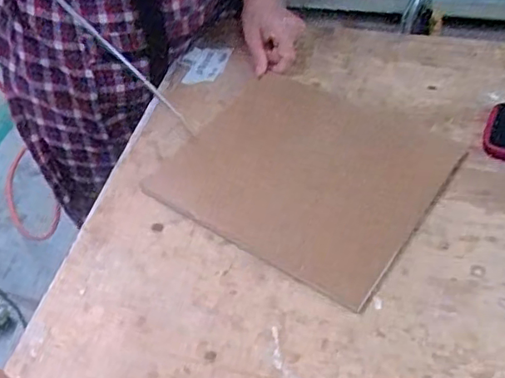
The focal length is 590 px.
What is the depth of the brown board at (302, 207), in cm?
60.3
